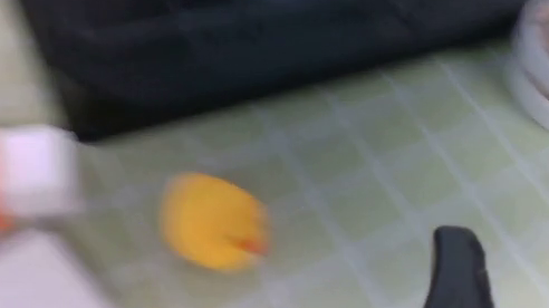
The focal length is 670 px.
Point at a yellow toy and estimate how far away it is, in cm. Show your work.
Location: (212, 220)
Edge pixels: (204, 266), (225, 180)
Apparent size = sqrt((225 - 204)^2 + (266 - 180)^2) = 89 px
Physical size ≈ 4.5 cm
Distance from the camera = focal length * physical size / apparent size = 670 * 4.5 / 89 = 33.9 cm
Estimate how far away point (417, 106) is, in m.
0.464
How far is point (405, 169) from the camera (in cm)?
42.8
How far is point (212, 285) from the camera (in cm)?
34.8
